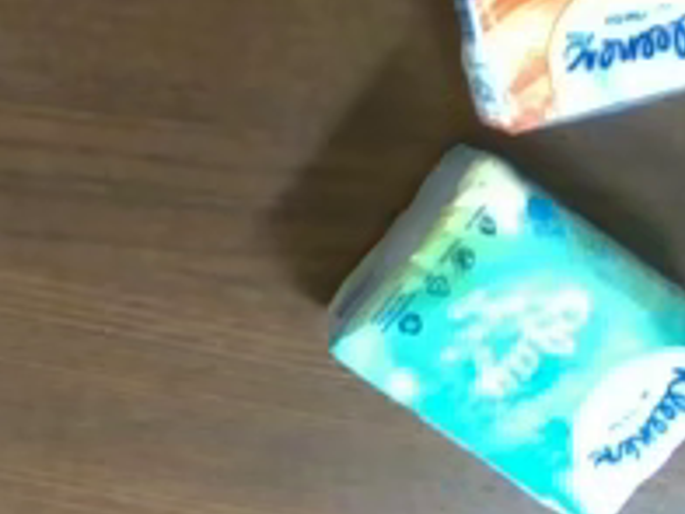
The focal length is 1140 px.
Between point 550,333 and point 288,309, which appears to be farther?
point 288,309

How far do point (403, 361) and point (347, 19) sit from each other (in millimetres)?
76

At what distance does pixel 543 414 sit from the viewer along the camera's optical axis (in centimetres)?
25.4

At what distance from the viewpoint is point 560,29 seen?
235 mm

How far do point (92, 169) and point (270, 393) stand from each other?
0.225ft

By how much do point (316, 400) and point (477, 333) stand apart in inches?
1.92

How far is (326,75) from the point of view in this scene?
259 mm

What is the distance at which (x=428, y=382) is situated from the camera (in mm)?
250

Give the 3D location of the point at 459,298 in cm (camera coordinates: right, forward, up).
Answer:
(2.3, 24.4, -0.9)

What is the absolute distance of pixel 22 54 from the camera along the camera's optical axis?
24.9 cm

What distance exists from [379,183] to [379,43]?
31mm

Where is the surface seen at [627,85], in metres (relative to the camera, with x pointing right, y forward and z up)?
(0.054, 0.240, 0.034)

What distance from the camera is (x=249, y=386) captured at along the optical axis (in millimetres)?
274

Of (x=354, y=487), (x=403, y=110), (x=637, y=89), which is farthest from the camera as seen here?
(x=354, y=487)

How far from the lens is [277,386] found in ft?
0.90

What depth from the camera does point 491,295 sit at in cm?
24.5

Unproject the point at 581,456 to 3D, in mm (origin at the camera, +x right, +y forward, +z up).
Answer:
(50, 258, -43)

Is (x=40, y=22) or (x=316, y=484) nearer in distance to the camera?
(x=40, y=22)

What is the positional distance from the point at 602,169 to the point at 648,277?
0.03m

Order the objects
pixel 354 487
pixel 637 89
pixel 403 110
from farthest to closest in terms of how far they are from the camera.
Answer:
pixel 354 487 > pixel 403 110 > pixel 637 89

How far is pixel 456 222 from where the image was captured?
0.792 feet

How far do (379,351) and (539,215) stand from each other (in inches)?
1.68
